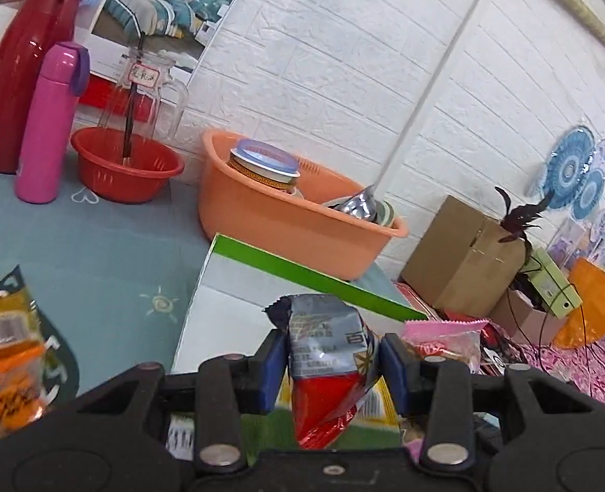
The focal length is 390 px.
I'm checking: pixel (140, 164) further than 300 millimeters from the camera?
Yes.

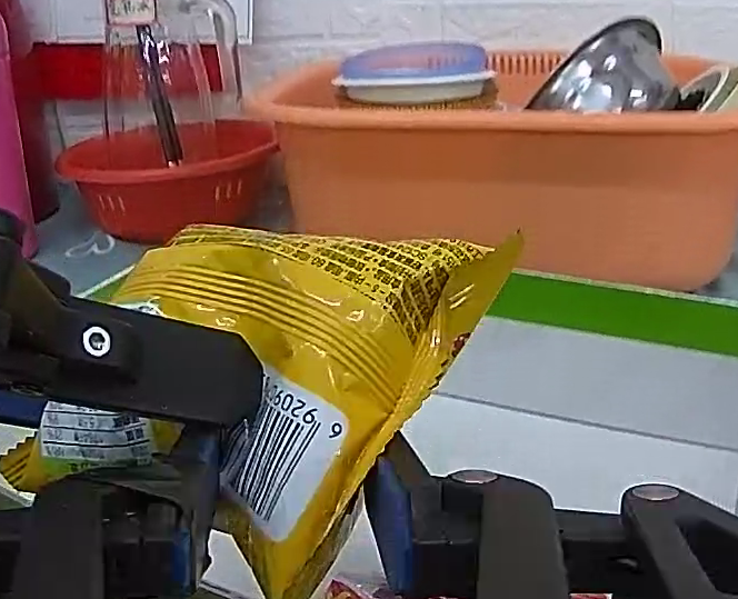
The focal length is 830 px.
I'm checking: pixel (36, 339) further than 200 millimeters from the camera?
No.

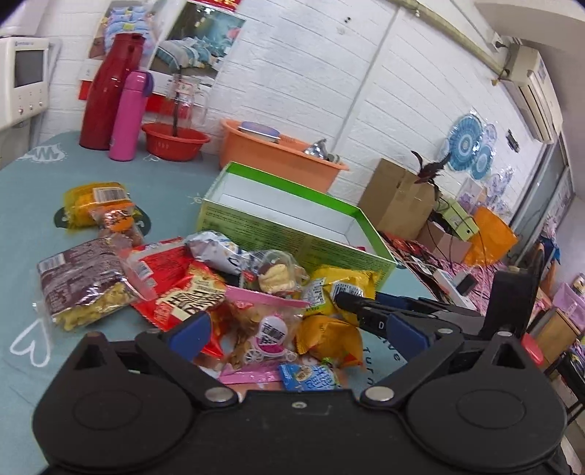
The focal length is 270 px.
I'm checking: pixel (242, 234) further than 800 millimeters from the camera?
No.

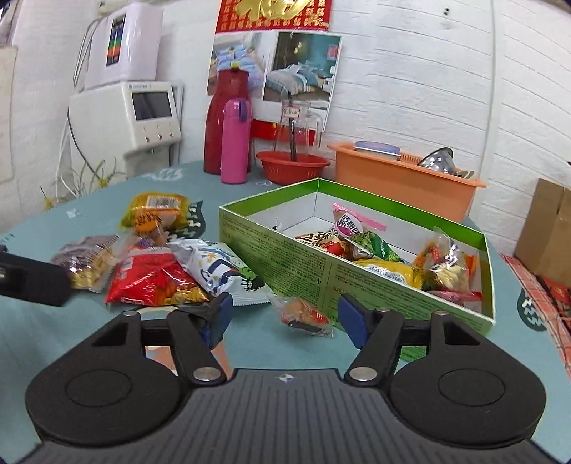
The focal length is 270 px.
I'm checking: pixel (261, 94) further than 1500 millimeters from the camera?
No.

